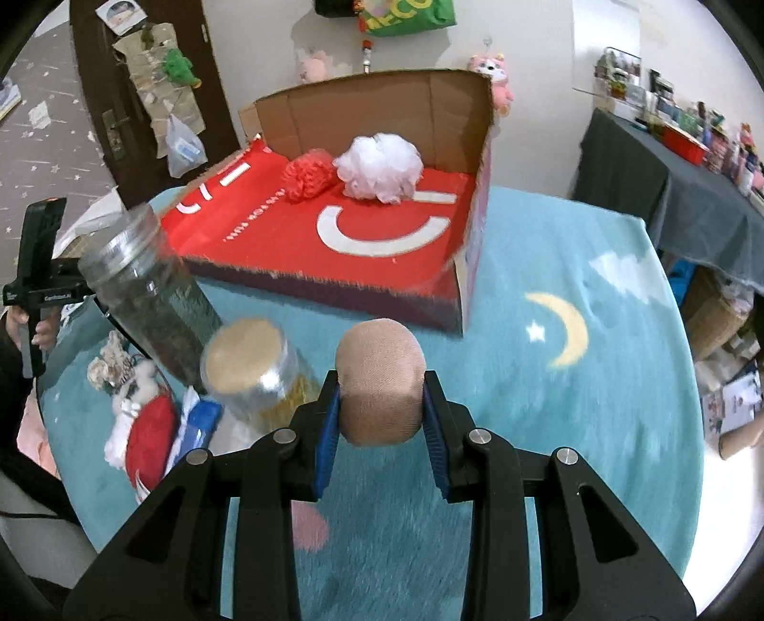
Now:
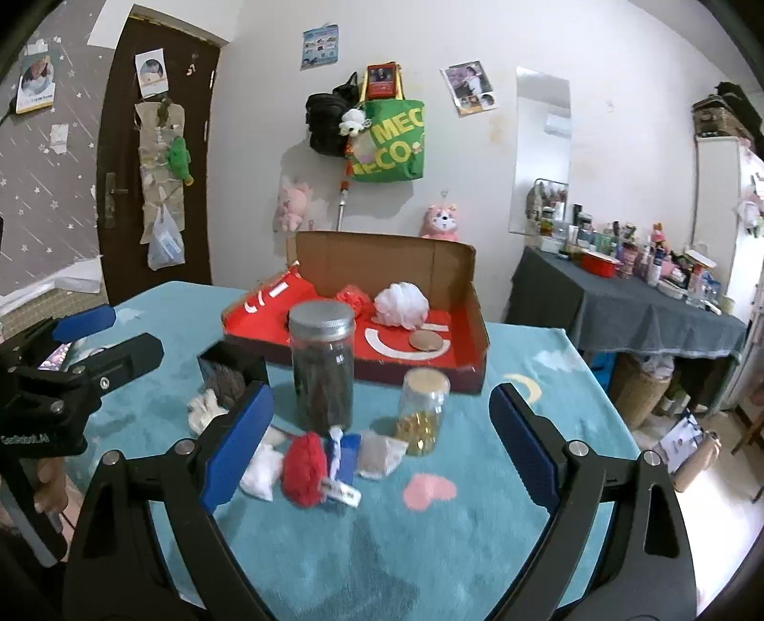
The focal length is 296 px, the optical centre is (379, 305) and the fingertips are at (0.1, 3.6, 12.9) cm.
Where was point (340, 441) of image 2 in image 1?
[190, 413]
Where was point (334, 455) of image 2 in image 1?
[178, 433]
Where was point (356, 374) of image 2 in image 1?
[281, 288]
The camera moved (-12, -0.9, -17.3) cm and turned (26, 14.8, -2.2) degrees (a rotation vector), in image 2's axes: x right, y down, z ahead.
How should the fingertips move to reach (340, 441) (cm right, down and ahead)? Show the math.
In image 1: (190, 413)
Lens distortion: too large to triangulate
Depth by eye ~ 24.8 cm
Right of the camera ~ -3.6 cm
Down from the camera ~ 12.4 cm
Offset = (right, down, depth) - fingertips = (-3.6, 12.4, 24.8) - (0.1, 3.6, 12.9) = (-3.7, 8.8, 11.9) cm
Would closing now pinch that exact spot? no
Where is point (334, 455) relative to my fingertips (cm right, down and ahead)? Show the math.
In image 1: (178, 433)
Lens distortion: too large to triangulate
Depth by eye ~ 23.2 cm
Right of the camera ~ -3.9 cm
Down from the camera ~ 13.1 cm
Offset = (right, down, depth) - fingertips = (-3.9, 13.1, 23.2) - (0.1, 3.6, 12.9) = (-4.0, 9.5, 10.3) cm
Would closing now pinch that exact spot? no
